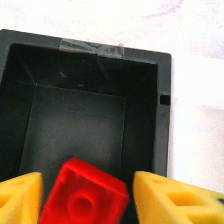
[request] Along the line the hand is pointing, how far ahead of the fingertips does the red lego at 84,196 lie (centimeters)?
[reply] Approx. 1.8 cm.
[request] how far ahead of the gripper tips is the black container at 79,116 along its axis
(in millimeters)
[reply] 102 mm along the approach axis.
